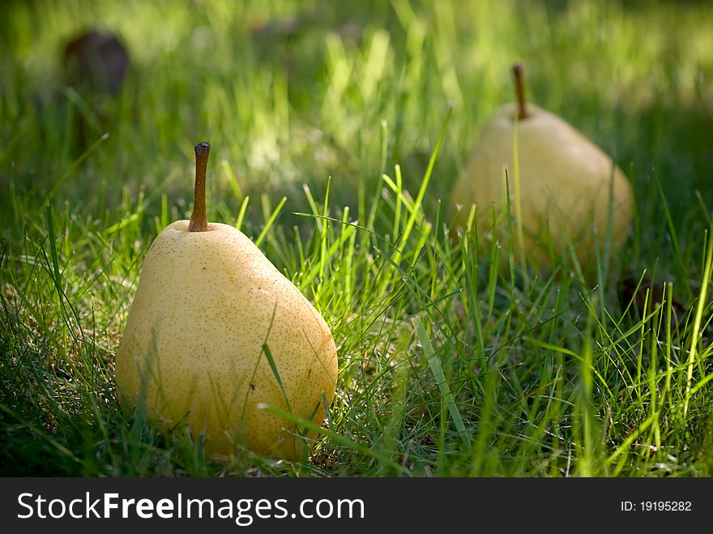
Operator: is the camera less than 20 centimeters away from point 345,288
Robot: no
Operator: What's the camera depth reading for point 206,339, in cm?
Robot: 39 centimeters
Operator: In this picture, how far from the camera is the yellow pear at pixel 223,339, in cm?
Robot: 39 centimeters
